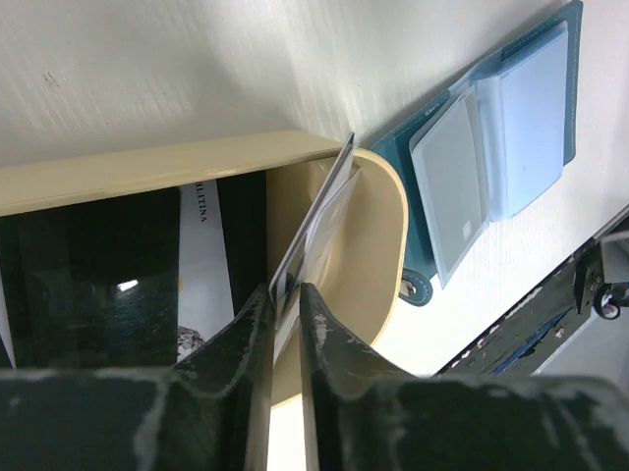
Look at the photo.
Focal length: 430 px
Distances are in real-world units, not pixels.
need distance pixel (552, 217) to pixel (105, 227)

322 mm

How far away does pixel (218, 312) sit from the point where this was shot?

170 mm

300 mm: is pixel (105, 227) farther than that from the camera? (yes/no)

no

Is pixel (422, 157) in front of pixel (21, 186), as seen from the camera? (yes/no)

no

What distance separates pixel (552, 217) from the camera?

335 mm

